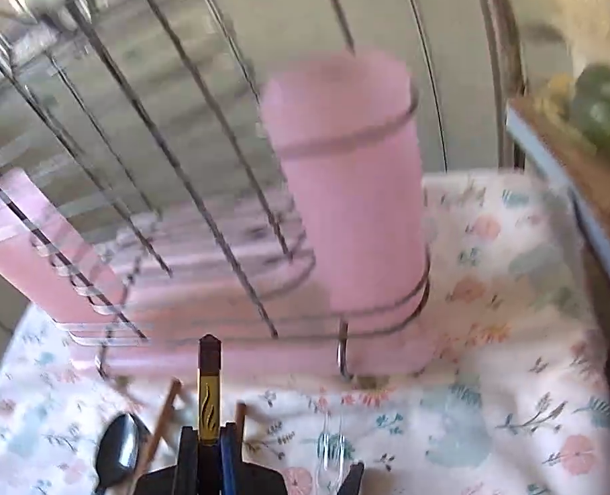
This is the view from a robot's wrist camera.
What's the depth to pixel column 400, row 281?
19.1 cm
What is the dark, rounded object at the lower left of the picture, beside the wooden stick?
A spoon
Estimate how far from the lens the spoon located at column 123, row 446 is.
22.5 cm
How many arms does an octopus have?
An octopus has eight arms.
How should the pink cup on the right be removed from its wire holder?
Lift it gently straight upward
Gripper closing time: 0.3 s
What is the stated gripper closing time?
0.3 s
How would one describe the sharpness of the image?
Somewhat blurry
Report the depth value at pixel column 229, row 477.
8.4 cm
